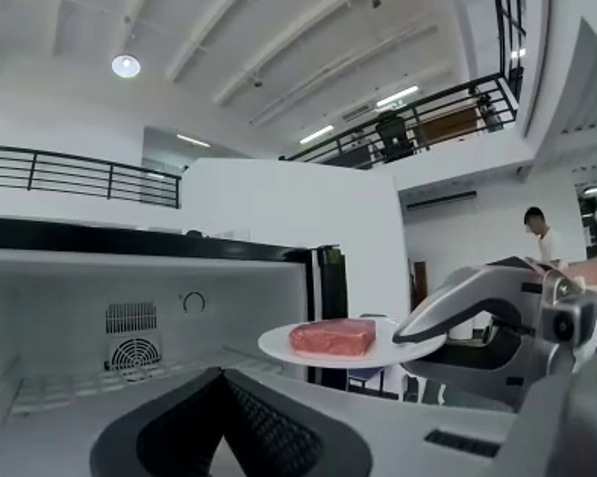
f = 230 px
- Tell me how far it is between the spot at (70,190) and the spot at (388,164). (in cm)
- About 515.9 cm
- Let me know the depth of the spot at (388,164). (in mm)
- About 3416 mm
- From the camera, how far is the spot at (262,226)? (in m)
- About 2.982 m
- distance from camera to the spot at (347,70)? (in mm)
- About 4944 mm
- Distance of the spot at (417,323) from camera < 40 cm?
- Yes
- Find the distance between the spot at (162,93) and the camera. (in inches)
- About 163.7 in
